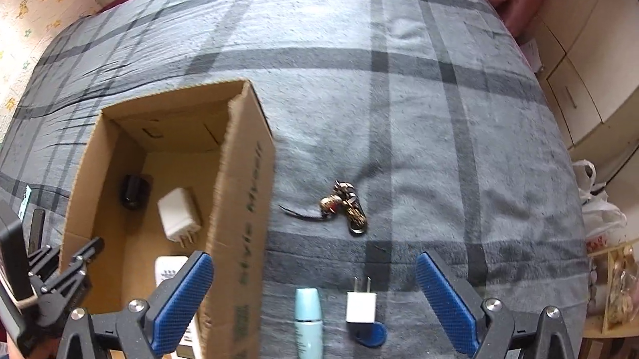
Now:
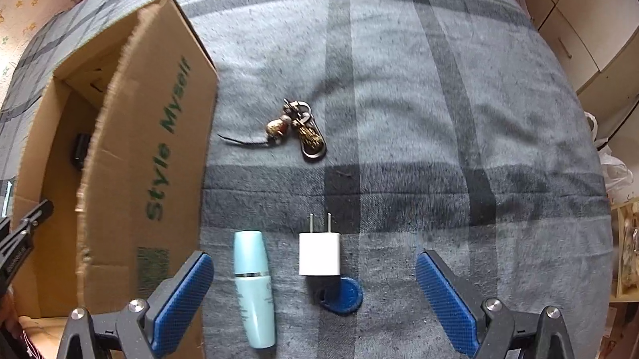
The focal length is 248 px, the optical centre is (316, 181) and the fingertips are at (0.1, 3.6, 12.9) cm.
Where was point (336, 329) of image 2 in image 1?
[366, 358]
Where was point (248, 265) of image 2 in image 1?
[308, 314]
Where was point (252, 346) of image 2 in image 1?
out of view
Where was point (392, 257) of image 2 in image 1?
[409, 308]
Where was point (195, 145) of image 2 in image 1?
[263, 215]
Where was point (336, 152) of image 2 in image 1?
[375, 229]
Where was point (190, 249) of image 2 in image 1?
[258, 299]
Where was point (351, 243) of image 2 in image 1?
[381, 298]
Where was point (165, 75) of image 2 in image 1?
[248, 164]
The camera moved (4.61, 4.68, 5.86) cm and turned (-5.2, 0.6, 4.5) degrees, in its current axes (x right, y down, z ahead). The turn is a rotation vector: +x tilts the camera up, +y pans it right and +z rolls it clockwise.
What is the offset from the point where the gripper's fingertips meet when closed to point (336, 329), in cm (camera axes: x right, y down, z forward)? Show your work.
Match in image 1: (366, 358)
Lens distortion: too large to triangulate
Depth by eye ≈ 15.4 cm
Right of the camera ≈ 1.4 cm
Down from the camera ≈ 10.6 cm
From the fingertips = (right, down, depth) - fingertips = (1.4, 10.6, 15.4) - (0.1, 3.6, 12.9) = (1.3, 7.0, 2.5) cm
Between the fingers? no
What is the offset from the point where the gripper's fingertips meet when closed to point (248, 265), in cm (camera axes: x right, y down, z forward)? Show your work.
Match in image 1: (308, 314)
Lens distortion: too large to triangulate
Depth by eye ≈ 15.8 cm
Right of the camera ≈ -4.7 cm
Down from the camera ≈ 5.7 cm
From the fingertips = (right, down, depth) - fingertips = (-4.7, 5.7, 15.8) - (0.1, 3.6, 12.9) = (-4.8, 2.1, 2.9) cm
Between the fingers? no
